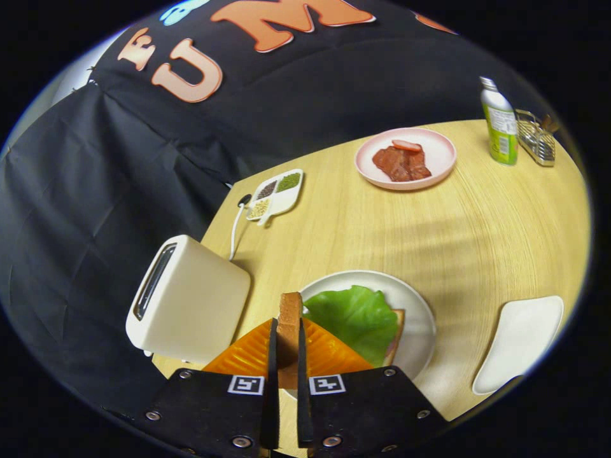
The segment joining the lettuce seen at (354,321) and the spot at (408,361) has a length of 8.5 centimetres.
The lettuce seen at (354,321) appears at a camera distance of 20.6 centimetres.
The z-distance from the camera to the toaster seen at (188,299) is 25.0 centimetres.
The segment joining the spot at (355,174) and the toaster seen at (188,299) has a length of 41.1 centimetres.
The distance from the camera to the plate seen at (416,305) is 18.8 centimetres.
